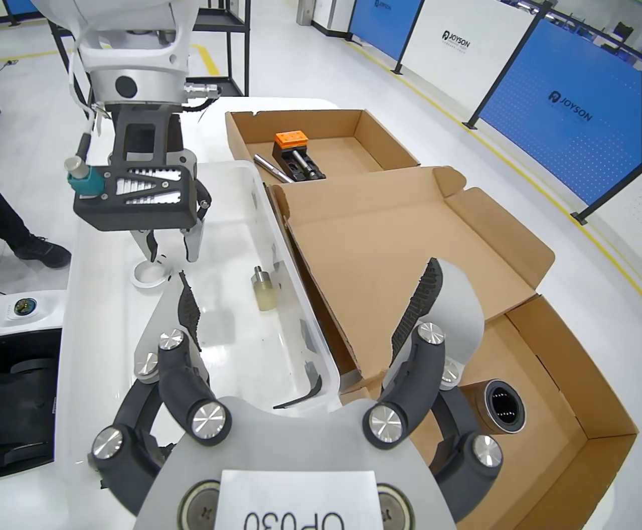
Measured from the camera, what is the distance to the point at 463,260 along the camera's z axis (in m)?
0.343

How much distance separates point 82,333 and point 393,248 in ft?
1.185

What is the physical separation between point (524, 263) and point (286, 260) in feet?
1.169

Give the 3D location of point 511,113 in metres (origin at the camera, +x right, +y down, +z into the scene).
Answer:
(2.086, -1.459, 2.227)

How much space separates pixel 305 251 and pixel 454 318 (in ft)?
0.780

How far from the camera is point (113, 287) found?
11.79 inches

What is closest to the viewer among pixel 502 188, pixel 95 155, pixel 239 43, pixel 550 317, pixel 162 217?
pixel 162 217

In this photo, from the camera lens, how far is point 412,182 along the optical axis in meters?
0.423

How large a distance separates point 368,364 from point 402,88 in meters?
3.555

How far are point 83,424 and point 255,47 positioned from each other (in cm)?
380.1

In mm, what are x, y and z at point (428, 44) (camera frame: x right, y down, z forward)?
(1491, -2575, 2691)

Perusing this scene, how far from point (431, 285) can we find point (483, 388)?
22.7cm

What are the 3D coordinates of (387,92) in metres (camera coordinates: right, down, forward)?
(0.942, -1.897, 2.664)

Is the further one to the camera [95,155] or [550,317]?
[95,155]

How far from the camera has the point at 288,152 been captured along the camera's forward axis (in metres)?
0.468

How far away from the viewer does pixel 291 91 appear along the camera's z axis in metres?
2.280

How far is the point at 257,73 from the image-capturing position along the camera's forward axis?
2.411m

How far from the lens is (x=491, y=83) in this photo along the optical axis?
7.487ft

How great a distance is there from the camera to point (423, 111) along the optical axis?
254.4 cm

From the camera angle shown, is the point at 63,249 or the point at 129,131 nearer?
the point at 129,131

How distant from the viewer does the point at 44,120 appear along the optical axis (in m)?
1.527

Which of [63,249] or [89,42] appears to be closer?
[89,42]

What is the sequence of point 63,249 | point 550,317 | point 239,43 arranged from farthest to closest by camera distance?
point 239,43
point 63,249
point 550,317
